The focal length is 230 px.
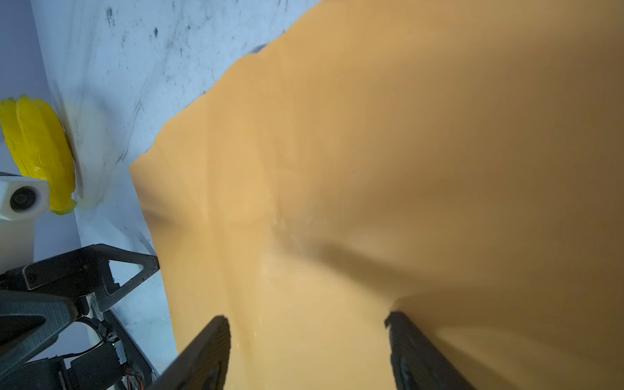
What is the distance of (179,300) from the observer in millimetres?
226

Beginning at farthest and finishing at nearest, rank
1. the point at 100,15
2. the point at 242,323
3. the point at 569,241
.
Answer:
the point at 100,15 > the point at 242,323 > the point at 569,241

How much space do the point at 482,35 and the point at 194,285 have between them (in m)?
0.230

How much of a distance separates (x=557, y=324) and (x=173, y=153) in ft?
0.728

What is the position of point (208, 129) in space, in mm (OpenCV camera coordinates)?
(-67, -39, 148)

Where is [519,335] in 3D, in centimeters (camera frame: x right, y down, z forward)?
(6.5, 4.1, 7.5)

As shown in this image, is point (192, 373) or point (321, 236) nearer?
point (192, 373)

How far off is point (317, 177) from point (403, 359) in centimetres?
7.2

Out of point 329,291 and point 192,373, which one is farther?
point 329,291

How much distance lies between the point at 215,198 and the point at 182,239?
2.83 inches

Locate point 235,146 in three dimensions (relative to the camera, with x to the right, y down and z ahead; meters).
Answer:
(-0.045, -0.026, 0.135)

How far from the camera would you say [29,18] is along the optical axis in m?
0.430

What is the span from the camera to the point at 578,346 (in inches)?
2.67

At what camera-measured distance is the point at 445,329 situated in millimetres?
88

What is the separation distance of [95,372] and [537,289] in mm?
525

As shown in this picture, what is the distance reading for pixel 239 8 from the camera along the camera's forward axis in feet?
0.383

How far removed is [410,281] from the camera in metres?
0.092

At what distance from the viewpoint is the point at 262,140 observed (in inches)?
4.79

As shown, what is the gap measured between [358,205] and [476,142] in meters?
0.045

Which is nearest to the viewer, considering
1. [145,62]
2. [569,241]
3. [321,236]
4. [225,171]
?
[569,241]

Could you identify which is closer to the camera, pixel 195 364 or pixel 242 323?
pixel 195 364

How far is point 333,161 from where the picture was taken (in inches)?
3.97

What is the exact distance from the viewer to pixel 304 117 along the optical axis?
4.12 inches
